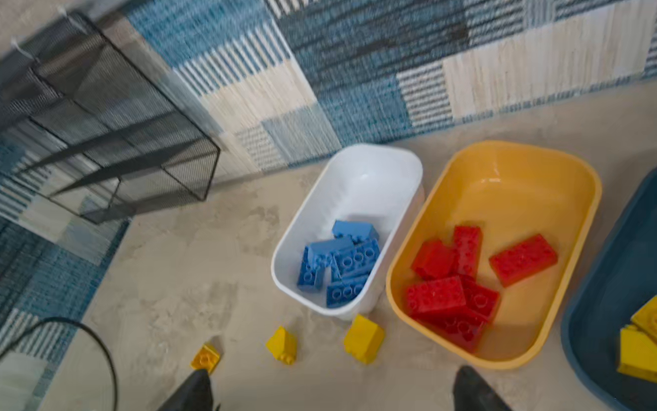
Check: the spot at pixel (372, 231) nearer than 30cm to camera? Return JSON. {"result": false}
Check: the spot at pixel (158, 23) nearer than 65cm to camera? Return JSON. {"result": true}
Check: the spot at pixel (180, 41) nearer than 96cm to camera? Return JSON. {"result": true}
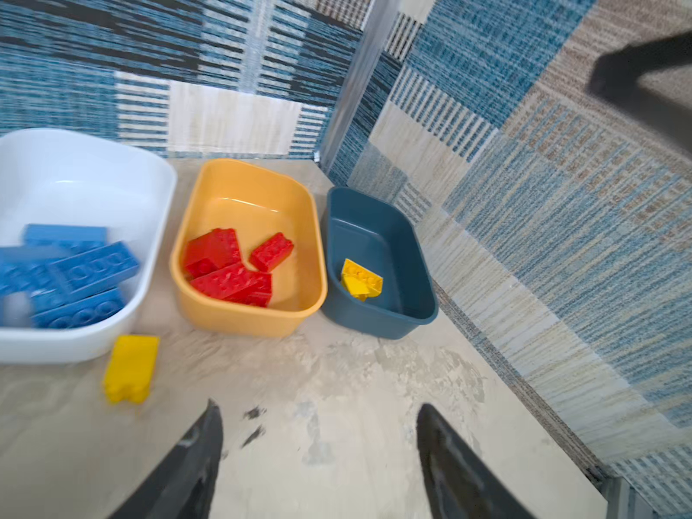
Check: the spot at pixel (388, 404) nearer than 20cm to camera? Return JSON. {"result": false}
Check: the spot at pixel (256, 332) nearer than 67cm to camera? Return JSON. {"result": true}
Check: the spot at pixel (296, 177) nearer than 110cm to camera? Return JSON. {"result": true}
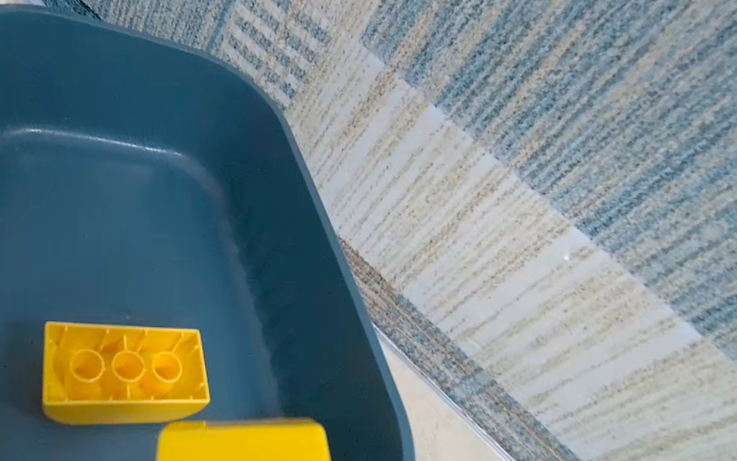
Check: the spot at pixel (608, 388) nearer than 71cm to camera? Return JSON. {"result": true}
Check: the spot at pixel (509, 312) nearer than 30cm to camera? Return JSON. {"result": false}
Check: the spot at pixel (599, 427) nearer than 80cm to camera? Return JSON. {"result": true}
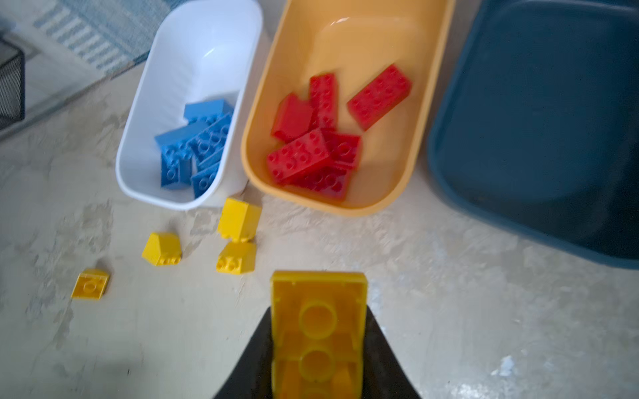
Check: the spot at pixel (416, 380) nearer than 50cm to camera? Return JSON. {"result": true}
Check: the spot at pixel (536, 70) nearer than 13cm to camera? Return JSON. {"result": false}
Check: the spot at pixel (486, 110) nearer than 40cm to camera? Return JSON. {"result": true}
